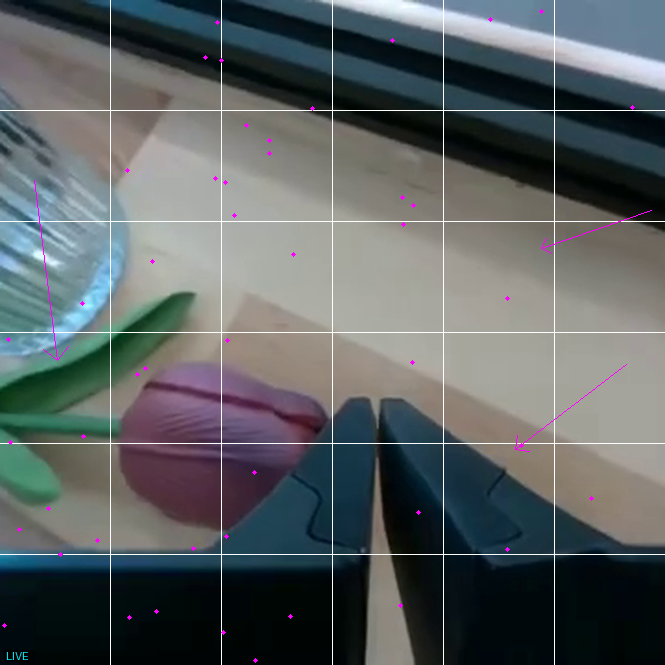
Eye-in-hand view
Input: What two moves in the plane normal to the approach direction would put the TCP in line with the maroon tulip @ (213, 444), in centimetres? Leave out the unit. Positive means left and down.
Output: 3, 1
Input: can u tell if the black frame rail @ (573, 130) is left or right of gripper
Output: right
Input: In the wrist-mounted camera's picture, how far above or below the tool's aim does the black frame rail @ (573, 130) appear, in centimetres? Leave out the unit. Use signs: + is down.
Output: -5
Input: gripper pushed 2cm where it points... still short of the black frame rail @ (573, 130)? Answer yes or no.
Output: yes
